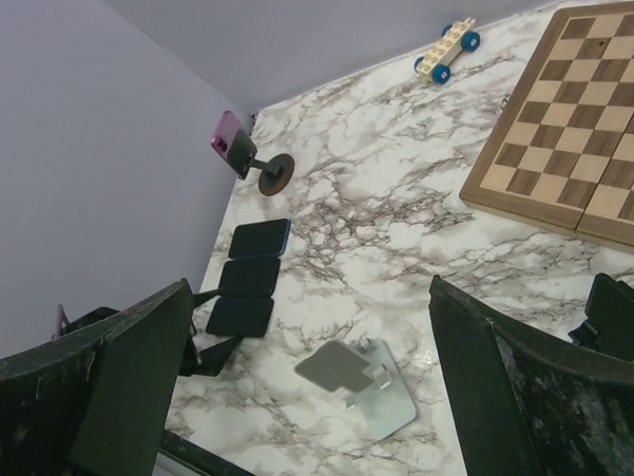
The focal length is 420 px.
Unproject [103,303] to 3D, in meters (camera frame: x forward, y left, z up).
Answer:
(0.746, 0.382, -0.117)

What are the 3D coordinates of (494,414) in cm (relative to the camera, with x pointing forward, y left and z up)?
(8.9, -3.9, -3.9)

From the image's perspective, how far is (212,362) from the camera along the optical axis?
25.27 inches

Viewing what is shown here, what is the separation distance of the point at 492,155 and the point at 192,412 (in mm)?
623

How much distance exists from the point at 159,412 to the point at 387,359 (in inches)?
16.59

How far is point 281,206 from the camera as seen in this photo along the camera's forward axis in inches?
30.67

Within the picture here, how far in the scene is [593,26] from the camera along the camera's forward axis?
0.488 meters

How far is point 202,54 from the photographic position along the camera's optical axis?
863 millimetres

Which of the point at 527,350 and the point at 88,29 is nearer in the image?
the point at 527,350

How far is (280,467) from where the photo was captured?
1.827 feet

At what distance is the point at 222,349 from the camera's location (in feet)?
2.189

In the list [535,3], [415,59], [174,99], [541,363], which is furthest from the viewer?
[174,99]

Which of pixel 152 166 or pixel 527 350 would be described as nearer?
pixel 527 350

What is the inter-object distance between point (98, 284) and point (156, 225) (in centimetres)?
15.6

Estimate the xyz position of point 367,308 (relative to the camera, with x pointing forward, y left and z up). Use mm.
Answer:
(566, -69, -97)

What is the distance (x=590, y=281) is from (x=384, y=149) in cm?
36.1

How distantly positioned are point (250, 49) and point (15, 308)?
613mm

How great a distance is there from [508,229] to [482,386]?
0.433 metres

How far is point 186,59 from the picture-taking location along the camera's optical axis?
887 mm

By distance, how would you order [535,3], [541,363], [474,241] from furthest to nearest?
[535,3] > [474,241] > [541,363]

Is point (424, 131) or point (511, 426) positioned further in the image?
point (424, 131)

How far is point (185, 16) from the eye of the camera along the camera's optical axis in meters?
0.775

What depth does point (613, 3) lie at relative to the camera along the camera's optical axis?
0.483 m
